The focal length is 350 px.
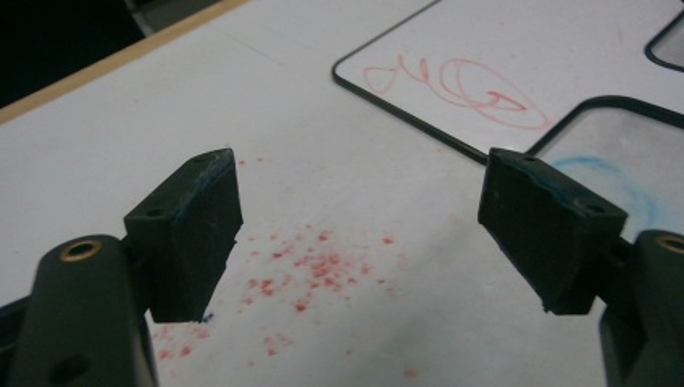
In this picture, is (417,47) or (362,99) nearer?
(362,99)

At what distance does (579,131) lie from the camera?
18.8cm

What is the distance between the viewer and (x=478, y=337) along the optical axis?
0.14 m

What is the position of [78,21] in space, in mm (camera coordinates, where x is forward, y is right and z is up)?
(1299, -987, 644)

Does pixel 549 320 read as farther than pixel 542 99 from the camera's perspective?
No

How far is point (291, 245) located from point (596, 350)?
13.2 cm

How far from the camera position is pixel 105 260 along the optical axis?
0.221 feet

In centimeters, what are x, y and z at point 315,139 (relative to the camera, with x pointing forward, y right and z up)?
(22.5, -1.7, 3.5)

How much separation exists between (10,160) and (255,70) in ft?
0.68

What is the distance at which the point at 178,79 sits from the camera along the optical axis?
31.1 centimetres

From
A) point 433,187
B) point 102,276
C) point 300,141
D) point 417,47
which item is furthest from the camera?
point 417,47

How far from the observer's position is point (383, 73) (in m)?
0.25

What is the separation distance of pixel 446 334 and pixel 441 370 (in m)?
0.01

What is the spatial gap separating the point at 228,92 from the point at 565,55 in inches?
9.55

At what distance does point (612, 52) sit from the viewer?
0.22 m

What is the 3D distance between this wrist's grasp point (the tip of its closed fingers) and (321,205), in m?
0.09

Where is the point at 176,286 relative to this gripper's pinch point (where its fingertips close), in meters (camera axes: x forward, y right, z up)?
(-0.031, -0.041, -0.025)

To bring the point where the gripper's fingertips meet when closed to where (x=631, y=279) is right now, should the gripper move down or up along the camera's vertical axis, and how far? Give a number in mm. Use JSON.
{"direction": "down", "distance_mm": 22}

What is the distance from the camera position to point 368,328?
0.14 meters

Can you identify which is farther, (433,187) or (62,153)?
(62,153)

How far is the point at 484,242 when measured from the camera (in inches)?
6.27

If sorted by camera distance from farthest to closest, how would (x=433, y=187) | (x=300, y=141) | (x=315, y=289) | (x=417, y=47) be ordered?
(x=417, y=47) > (x=300, y=141) > (x=433, y=187) > (x=315, y=289)

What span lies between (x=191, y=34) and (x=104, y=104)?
0.12 metres

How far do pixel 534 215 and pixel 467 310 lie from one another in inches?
2.70

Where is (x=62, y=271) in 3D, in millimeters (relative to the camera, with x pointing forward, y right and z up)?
(64, -52, -14)

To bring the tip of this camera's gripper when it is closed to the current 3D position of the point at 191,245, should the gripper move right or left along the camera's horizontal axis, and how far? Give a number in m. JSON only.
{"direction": "left", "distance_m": 0.039}

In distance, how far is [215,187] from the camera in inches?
3.69
